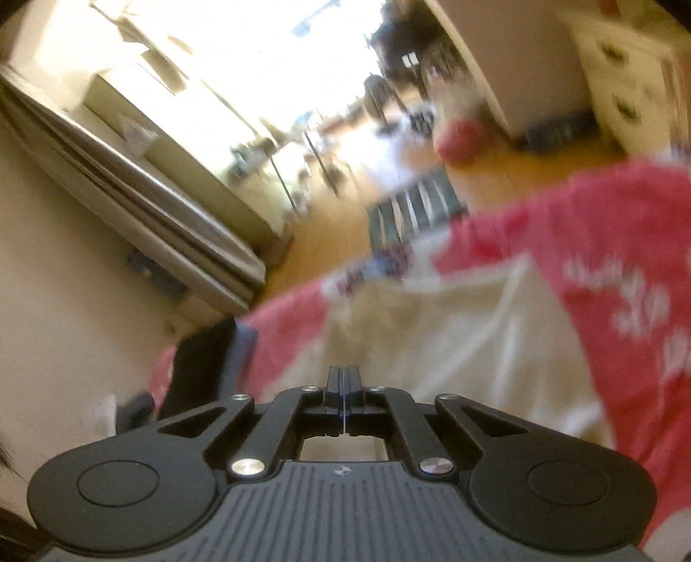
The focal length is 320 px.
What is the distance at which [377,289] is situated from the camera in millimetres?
428

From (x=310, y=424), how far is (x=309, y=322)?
0.441m

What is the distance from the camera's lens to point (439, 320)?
37.6cm

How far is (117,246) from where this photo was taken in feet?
4.899

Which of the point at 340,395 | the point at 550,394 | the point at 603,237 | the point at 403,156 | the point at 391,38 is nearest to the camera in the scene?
the point at 340,395

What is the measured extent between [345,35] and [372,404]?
3.041 m

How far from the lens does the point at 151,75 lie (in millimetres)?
1484

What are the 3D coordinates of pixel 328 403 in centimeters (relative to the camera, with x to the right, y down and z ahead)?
(-0.5, 3.3, 9.9)

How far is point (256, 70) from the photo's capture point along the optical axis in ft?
7.658

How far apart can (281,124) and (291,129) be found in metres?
0.086

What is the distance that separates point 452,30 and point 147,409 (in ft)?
5.060

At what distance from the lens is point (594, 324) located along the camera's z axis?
0.826 feet

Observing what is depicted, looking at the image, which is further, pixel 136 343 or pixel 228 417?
pixel 136 343

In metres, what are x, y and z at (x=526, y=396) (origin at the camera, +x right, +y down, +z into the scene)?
(0.157, 0.083, 0.238)

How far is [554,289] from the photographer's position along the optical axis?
0.299 m

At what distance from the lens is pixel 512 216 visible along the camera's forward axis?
0.388 meters
